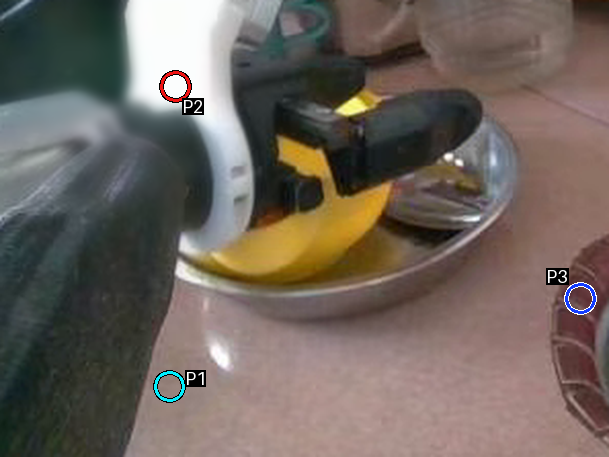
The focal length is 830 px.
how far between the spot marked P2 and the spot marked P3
17.4 centimeters
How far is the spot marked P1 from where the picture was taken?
32.6 centimeters
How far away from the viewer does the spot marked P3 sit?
31.8 centimeters
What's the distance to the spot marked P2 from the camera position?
28.1 centimeters
